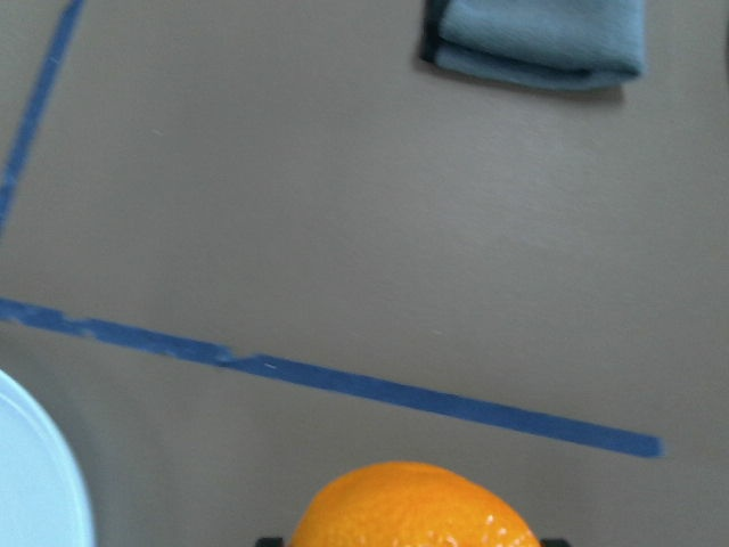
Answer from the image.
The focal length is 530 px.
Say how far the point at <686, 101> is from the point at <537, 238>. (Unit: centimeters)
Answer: I get 11.4 cm.
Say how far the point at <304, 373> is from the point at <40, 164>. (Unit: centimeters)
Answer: I get 17.1 cm.
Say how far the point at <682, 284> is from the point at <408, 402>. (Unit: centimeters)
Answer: I get 14.4 cm.
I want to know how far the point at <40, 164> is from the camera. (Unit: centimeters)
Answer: Around 26.5 cm.
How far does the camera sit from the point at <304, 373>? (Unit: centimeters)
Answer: I'd say 24.1 cm.
